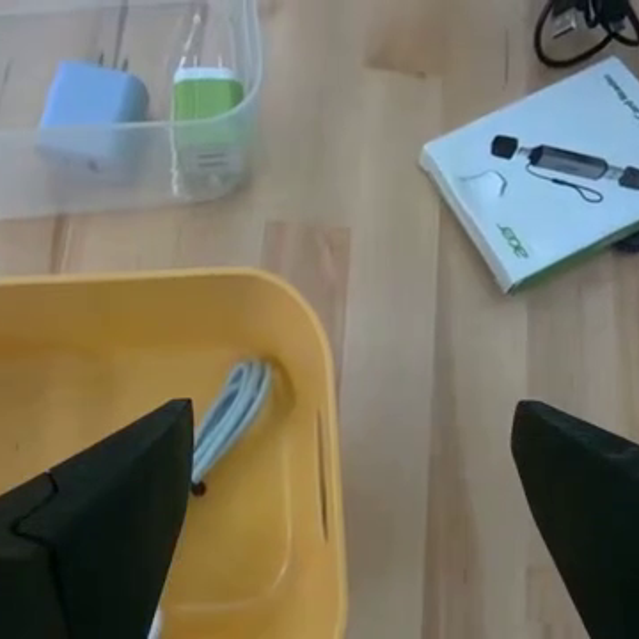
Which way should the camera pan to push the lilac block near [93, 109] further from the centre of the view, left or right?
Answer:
right
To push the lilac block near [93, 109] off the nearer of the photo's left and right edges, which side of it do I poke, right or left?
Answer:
right
